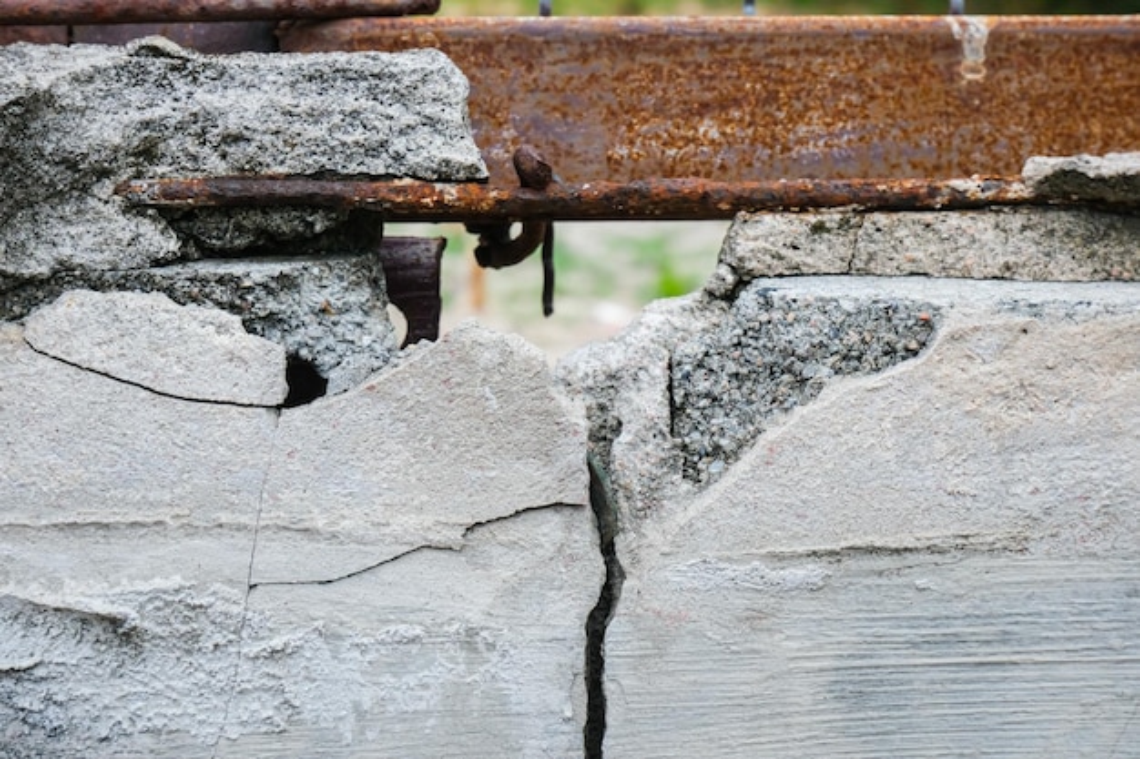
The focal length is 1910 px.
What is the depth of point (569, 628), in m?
0.849
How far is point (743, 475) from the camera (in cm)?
83.9
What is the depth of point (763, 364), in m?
0.847
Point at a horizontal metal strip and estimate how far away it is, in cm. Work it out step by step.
Position in the image: (576, 199)
Edges: (117, 192), (1042, 199)
Span in pixels = sqrt((1042 - 117)^2 + (199 - 192)^2) = 925 px
True span: about 41.0 cm
Distance from the camera = focal length * true span / span in pixels = 1910 * 41.0 / 925 = 84.7 cm
